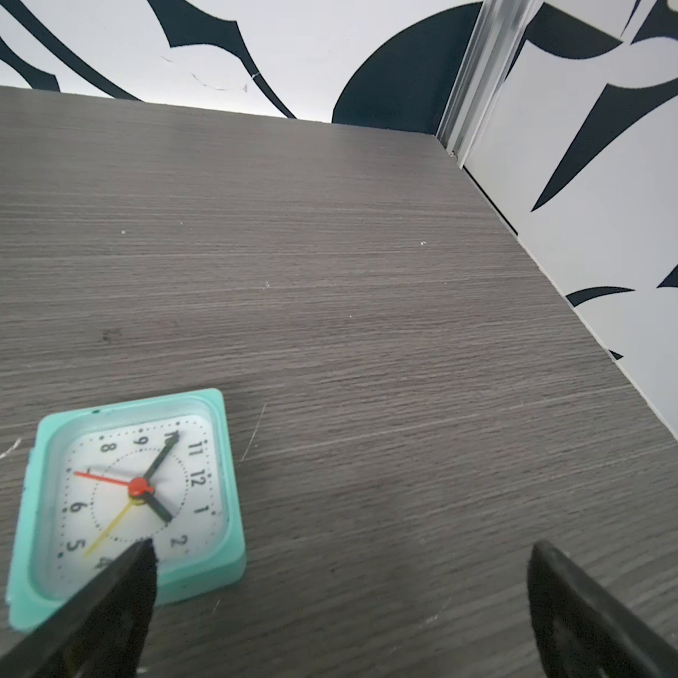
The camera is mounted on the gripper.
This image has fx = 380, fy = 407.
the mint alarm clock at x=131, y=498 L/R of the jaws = Left
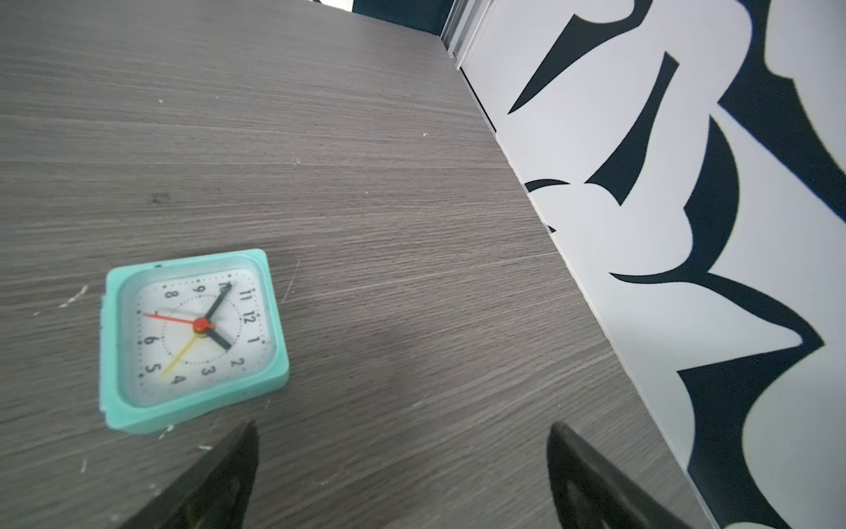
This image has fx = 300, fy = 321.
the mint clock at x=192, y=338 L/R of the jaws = Left
